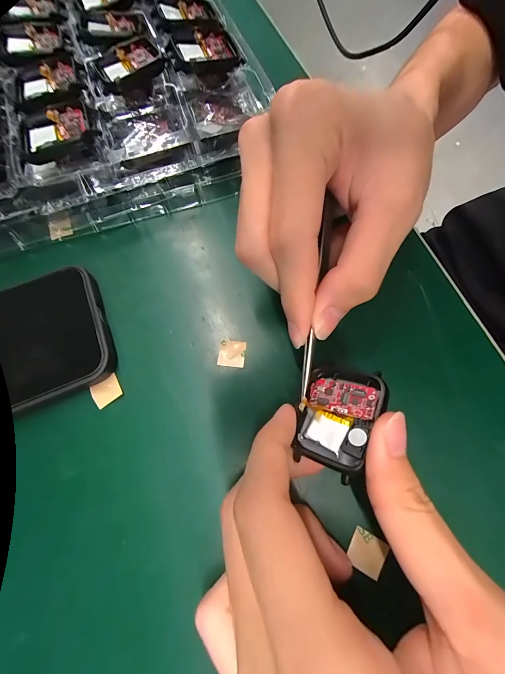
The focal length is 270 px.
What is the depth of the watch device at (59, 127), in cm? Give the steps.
Edges: (21, 140), (88, 120)
Real size ~ 4.2 cm
Apparent size = sqrt((88 - 21)**2 + (140 - 120)**2) = 70 px
Depth = focal length * real size / apparent size = 270 * 4.2 / 70 = 16.2 cm
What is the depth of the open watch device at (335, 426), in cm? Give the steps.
Edges: (381, 377), (341, 483)
Real size ~ 5.3 cm
Apparent size = sqrt((381 - 341)**2 + (483 - 377)**2) = 113 px
Depth = focal length * real size / apparent size = 270 * 5.3 / 113 = 12.7 cm
